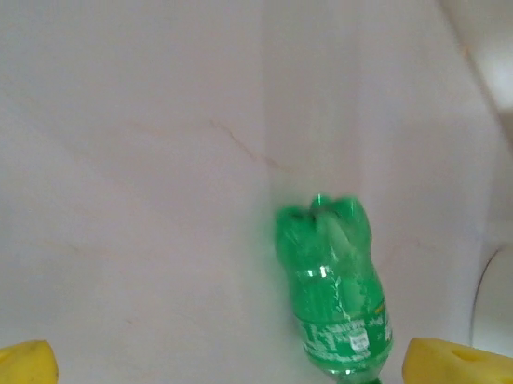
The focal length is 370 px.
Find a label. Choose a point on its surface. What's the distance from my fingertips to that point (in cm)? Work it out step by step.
Where the fingertips would meet: pixel (229, 358), depth ~ 9.4 cm
Label: pixel (347, 341), depth ~ 21.9 cm
Ahead = object depth - fingertip depth = 21.9 - 9.4 = 12.5 cm
Right of the fingertips ~ 7.3 cm
Down from the fingertips ~ 3.7 cm
Straight-line distance = sqrt(ahead**2 + right**2 + down**2) = sqrt(12.5**2 + 7.3**2 + 3.7**2) = 14.9 cm
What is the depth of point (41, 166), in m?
0.177
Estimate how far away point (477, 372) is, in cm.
7.1
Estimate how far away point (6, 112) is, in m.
0.168
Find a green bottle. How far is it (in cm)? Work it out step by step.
Pixel: (322, 239)
Edge pixels: (297, 318), (384, 299)
Apparent span = sqrt((384 - 297)**2 + (318 - 299)**2) = 89 px
Physical span ~ 5.4 cm
Depth = focal length * physical span / apparent span = 370 * 5.4 / 89 = 22.4 cm
